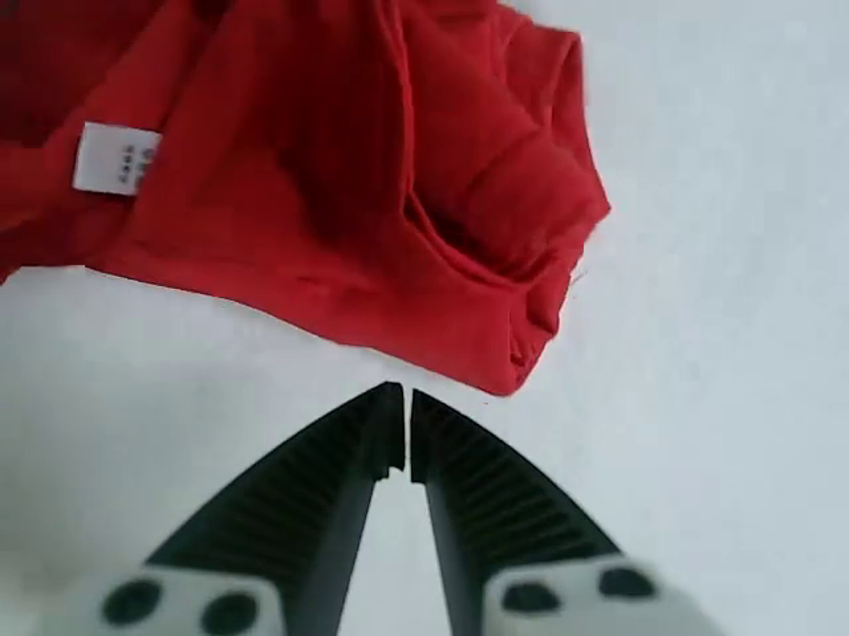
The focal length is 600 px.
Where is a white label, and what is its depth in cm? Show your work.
Pixel: (120, 160)
Opposite edges: (111, 194), (121, 126)
Apparent size = √((121 − 111)² + (194 − 126)²) = 69 px
Actual size ≈ 1.8 cm
Depth = focal length × actual size / apparent size = 600 × 1.8 / 69 = 15.7 cm
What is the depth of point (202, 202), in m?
0.161
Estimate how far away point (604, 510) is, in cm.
21.5
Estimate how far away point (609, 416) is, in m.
0.205
